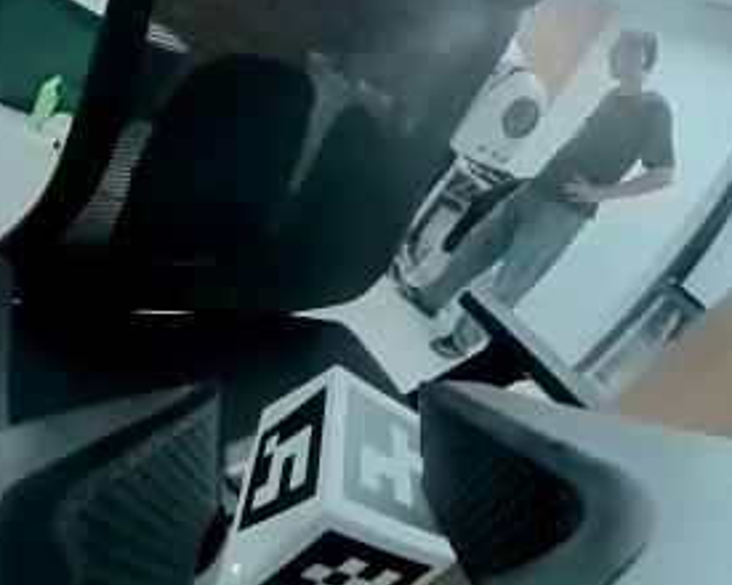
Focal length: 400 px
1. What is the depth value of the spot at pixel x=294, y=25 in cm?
29.5
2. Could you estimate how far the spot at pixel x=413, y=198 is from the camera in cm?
53.5
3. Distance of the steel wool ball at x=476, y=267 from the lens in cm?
steel wool ball not found
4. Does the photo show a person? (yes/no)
yes
